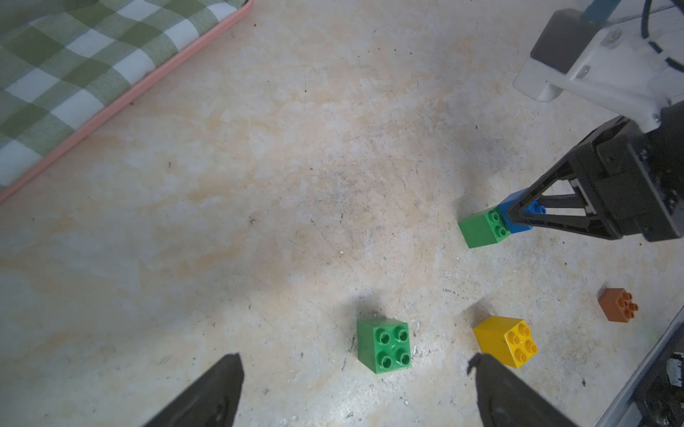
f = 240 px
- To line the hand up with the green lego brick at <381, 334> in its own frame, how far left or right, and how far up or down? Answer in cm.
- The sideways and vertical offset from the gripper's axis to the green lego brick at <381, 334> is 2.3 cm to the right and 6.2 cm down.
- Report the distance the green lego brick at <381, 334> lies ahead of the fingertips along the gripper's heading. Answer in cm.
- Approx. 6.5 cm.
